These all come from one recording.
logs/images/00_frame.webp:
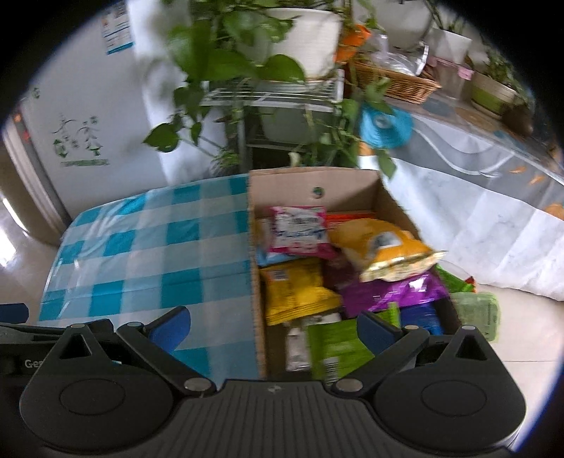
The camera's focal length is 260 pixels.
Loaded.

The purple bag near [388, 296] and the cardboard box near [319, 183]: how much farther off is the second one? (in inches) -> 5.7
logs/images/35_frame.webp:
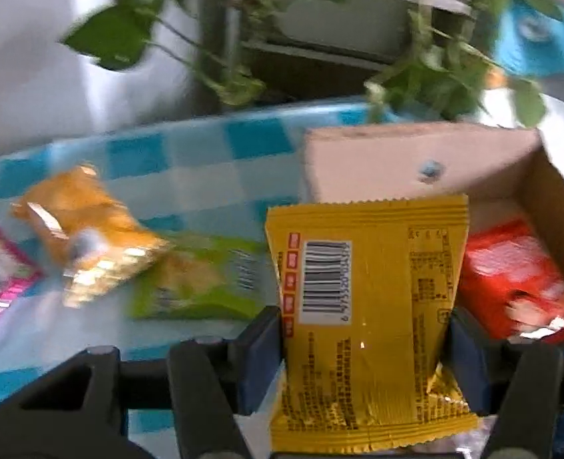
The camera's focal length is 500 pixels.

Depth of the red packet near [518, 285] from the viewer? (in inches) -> 11.1
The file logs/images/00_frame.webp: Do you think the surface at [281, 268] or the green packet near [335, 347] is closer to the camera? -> green packet near [335, 347]
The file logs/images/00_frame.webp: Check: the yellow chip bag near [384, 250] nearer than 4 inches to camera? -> no
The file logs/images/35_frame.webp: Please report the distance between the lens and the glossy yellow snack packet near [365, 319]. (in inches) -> 5.5
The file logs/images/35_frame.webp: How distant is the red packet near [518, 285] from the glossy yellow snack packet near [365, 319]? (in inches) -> 7.4
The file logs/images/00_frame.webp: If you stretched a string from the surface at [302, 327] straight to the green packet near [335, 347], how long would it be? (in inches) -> 1.5
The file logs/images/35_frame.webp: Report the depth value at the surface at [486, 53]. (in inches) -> 15.9
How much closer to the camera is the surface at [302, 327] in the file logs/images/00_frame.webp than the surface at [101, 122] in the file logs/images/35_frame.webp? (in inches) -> 7.8
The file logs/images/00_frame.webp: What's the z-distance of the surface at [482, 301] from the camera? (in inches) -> 15.6
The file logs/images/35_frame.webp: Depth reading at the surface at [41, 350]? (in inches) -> 11.1
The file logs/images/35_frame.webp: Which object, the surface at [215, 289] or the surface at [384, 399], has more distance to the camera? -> surface at [215, 289]
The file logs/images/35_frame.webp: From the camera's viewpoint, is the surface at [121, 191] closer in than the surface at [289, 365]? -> no
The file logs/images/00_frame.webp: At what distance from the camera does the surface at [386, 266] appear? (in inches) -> 7.7
